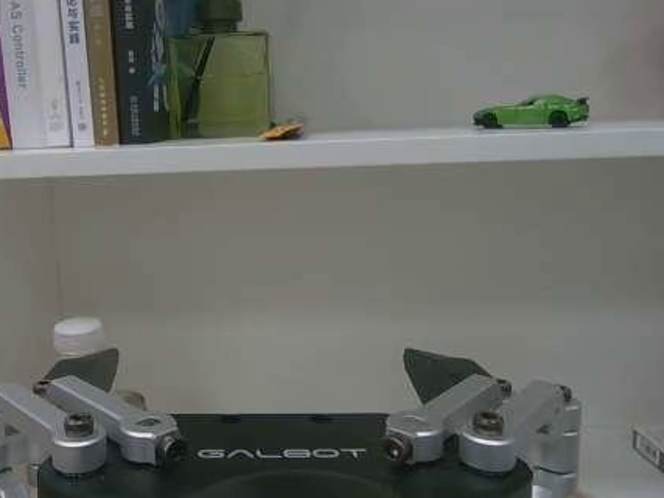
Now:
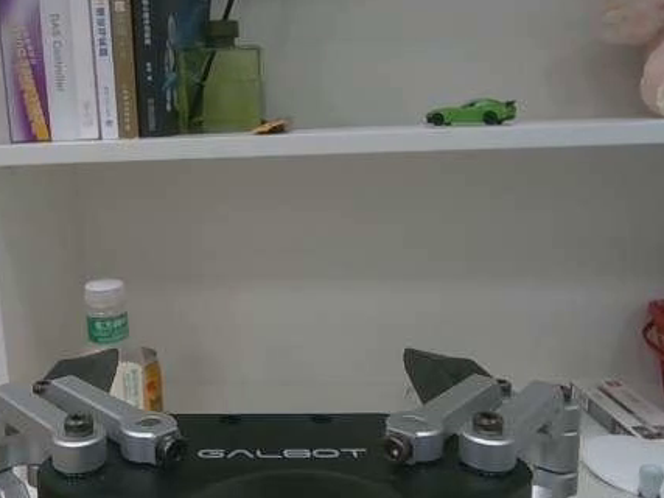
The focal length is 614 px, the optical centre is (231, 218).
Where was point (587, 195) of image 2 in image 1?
[653, 209]
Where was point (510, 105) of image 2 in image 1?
[583, 102]
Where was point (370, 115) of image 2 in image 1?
[397, 116]
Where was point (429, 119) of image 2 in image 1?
[478, 120]
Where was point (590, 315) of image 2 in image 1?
[654, 349]
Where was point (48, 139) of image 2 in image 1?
[9, 146]
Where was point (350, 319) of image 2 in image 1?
[372, 354]
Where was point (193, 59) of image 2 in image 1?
[187, 48]
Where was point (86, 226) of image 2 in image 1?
[64, 245]
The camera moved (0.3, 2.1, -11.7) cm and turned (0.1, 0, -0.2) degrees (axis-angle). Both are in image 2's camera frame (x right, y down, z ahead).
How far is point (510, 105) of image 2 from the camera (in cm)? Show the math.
Same point in image 1: (583, 102)
Lens distortion: small
Without the rotation = (583, 102) rotated by (-0.1, 0, 0.2) degrees = (583, 104)
Disparity in x = 583 - 510 = 73 px
Pixels from centre = 583 - 231 = 352 px
Depth = (focal length * move right - pixels from centre * move ahead) / disparity = (614 * 0.3 - 352 * (-11.7)) / 73 = (184.2 - (-4118.4)) / 73 = 4302.6 / 73 = 58.9 cm
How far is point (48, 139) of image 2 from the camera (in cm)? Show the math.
Same point in image 1: (9, 146)
Lens distortion: small
Without the rotation = (9, 146) rotated by (-0.1, 0, 0.2) degrees = (9, 146)
Disparity in x = 9 - 48 = -39 px
Pixels from centre = 9 - 231 = -222 px
Depth = (focal length * move right - pixels from centre * move ahead) / disparity = (614 * 0.3 - (-222) * (-11.7)) / (-39) = (184.2 - 2597.4) / (-39) = -2413.2 / (-39) = 61.9 cm
